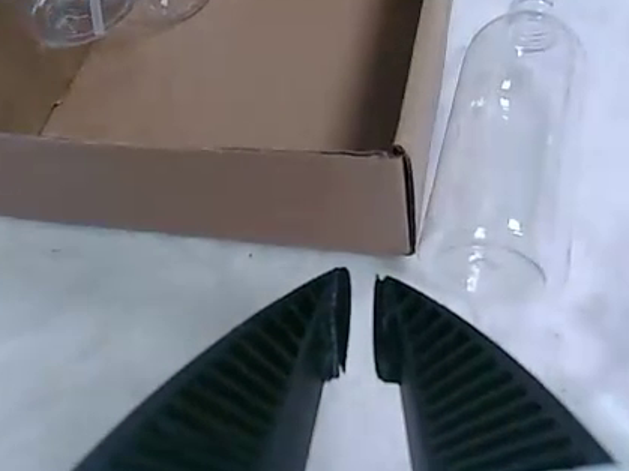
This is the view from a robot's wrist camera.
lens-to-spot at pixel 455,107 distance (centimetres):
24.3
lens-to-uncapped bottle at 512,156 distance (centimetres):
23.2
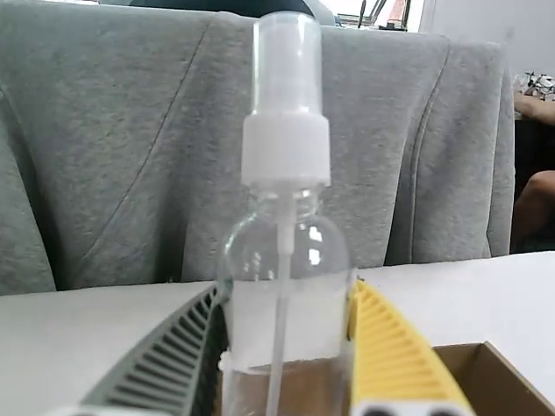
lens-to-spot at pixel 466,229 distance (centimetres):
41.6
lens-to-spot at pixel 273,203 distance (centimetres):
10.6
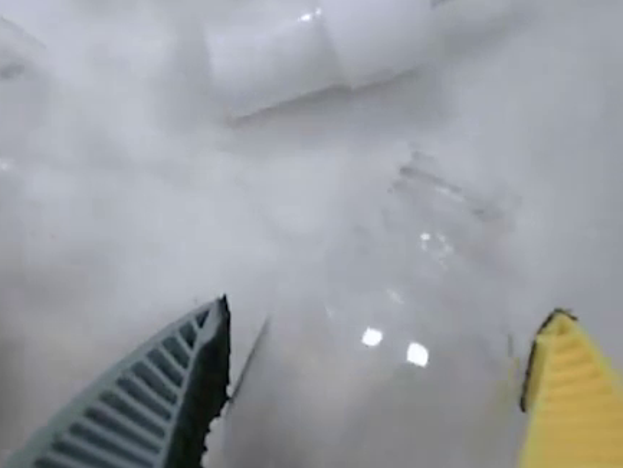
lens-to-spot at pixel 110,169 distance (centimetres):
12.8
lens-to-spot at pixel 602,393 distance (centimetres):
10.3
